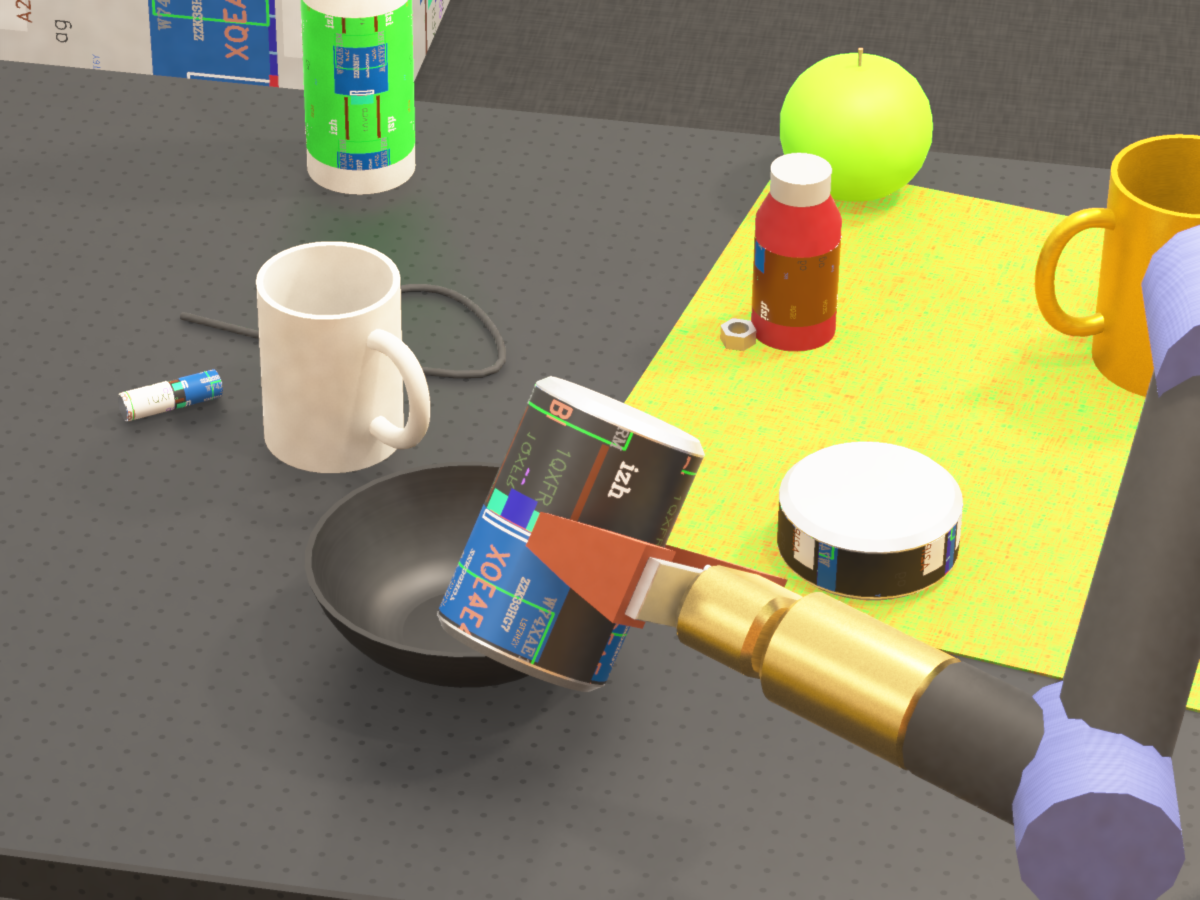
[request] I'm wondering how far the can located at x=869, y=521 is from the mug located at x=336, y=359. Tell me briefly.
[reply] ~0.26 metres
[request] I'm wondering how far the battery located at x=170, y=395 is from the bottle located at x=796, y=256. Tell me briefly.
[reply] Somewhere around 0.32 metres.
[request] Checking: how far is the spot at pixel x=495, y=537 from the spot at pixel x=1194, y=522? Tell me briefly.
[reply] Close to 0.28 metres.
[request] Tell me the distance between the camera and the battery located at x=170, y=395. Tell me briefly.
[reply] It's 1.79 metres away.
